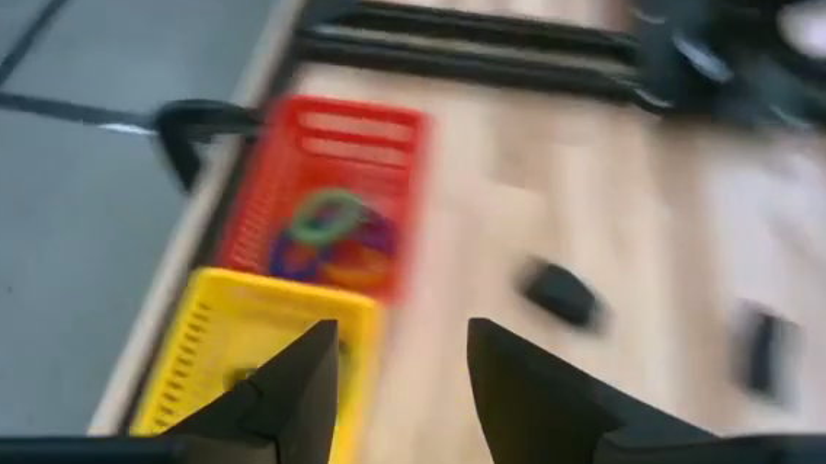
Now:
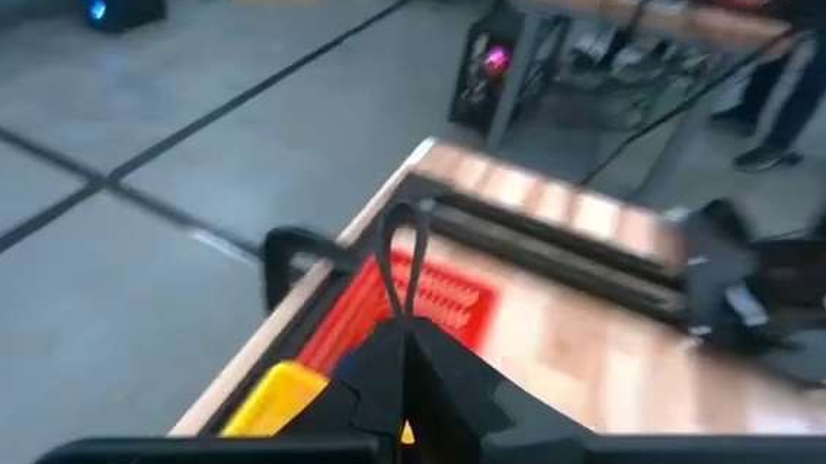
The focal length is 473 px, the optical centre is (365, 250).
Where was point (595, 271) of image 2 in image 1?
[535, 61]
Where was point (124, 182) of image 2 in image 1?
[5, 90]
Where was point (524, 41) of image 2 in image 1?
out of view
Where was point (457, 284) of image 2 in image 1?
[385, 118]
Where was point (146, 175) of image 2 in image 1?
[26, 76]
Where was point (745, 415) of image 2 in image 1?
[700, 177]
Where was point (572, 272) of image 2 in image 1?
[510, 69]
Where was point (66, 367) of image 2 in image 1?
[32, 304]
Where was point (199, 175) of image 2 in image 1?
[87, 59]
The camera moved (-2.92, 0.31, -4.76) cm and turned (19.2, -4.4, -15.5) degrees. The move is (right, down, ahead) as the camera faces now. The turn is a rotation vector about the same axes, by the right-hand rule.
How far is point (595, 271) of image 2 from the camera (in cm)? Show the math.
Same point in image 1: (535, 61)
Lens distortion: small
Corrected for the turn = (535, 61) rotated by (-19.2, 4.4, 15.5) degrees = (589, 278)
Parallax in y = 278 - 271 = 7 px, too small to triangulate
Depth by eye ≈ 49.7 cm
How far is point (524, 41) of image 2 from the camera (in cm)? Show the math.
Same point in image 1: out of view, so can't triangulate
Depth by eye ≈ 152.2 cm
